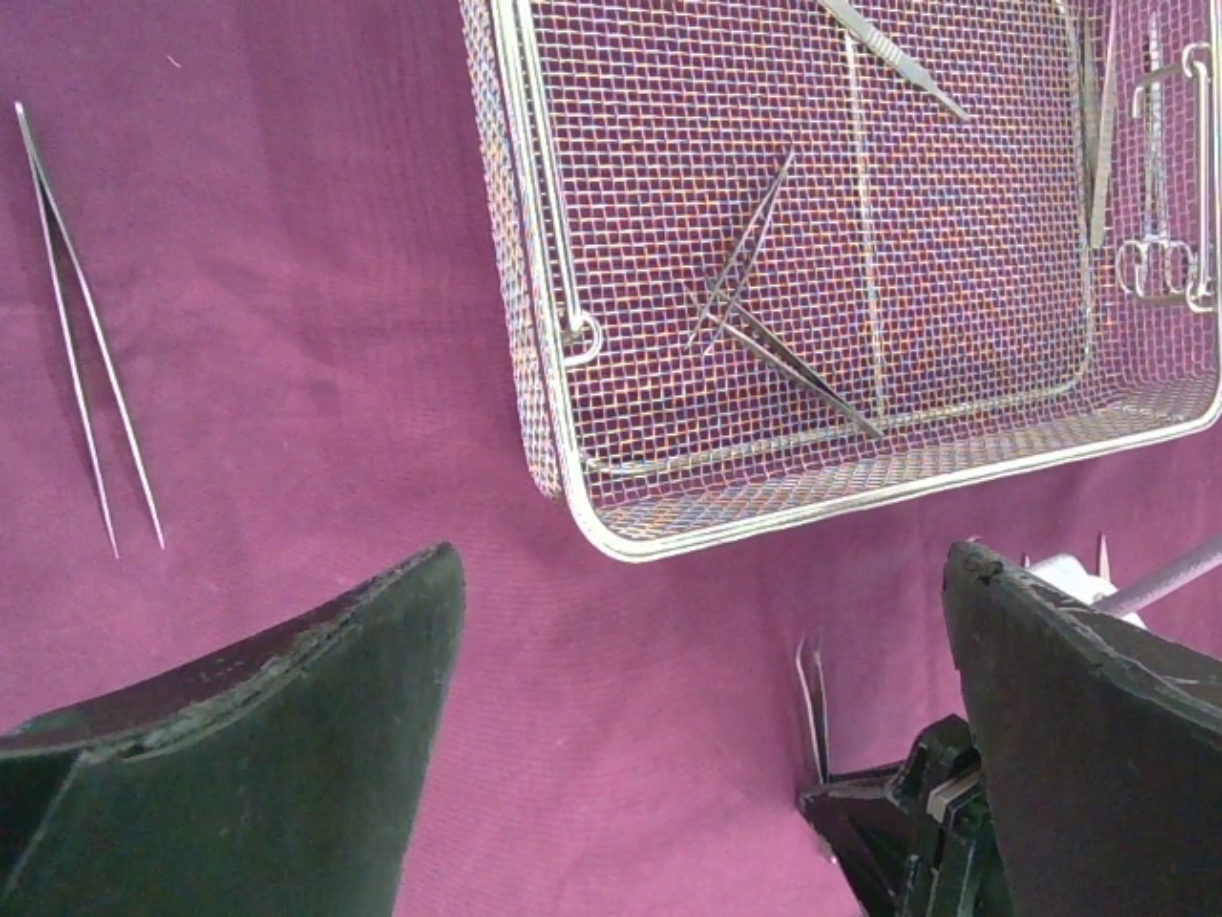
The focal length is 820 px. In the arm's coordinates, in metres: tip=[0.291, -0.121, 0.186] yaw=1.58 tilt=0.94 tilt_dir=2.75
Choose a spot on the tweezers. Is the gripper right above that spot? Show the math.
Tweezers: at (56, 234)
Where the gripper would land: (484, 492)
Offset right in the picture ≈ -0.124 m
Offset up in the picture ≈ 0.081 m
Picture right, in the arm's axes = (cos(yaw), sin(yaw)) = (cos(1.58), sin(1.58)) = (-0.009, 1.000)
Picture up, in the arm's axes = (-sin(yaw), cos(yaw)) = (-1.000, -0.009)
Move = offset right × picture right + offset up × picture up = -0.124 × (-0.009, 1.000) + 0.081 × (-1.000, -0.009) = (-0.080, -0.125) m
New position = tip + move = (0.291, -0.121) + (-0.080, -0.125) = (0.211, -0.246) m
Length of the move = √((-0.080)² + (-0.125)²) = 0.148 m
Lined up (within 0.02 m)? 0.148 ≥ 0.02, so no
